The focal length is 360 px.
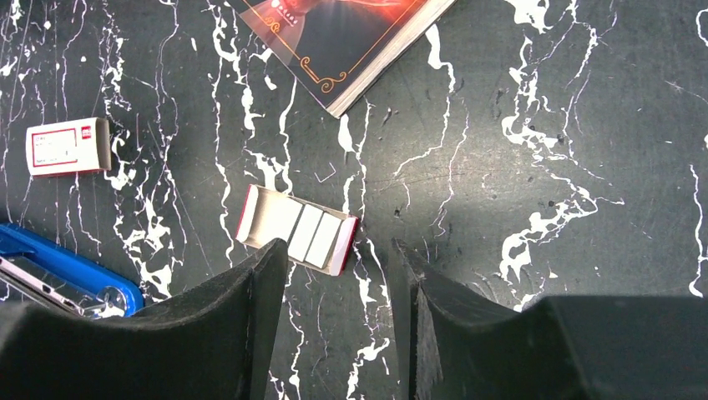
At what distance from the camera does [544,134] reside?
0.203m

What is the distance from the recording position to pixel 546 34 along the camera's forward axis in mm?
202

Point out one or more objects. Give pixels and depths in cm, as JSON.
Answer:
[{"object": "short silvery-grey metal staples", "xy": [309, 233], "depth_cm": 23.1}]

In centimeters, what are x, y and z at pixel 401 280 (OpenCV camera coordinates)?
(1.4, 2.3, 10.7)

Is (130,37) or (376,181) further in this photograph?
(130,37)

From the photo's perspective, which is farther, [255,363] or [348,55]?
[348,55]

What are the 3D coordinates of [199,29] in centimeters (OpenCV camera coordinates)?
(-11.1, -12.5, 25.8)

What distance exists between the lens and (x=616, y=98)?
19.4 cm

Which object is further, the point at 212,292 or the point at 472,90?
the point at 472,90

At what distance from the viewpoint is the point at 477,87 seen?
0.212 metres

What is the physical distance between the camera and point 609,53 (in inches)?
7.66

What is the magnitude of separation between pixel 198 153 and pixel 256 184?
54 mm

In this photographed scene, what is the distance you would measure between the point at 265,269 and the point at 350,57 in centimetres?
14.7

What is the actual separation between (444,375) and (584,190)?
0.592ft

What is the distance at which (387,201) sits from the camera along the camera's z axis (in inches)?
8.86

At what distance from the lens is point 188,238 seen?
0.855ft

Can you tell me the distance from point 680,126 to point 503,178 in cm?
9.1

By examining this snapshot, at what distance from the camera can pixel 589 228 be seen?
0.197m
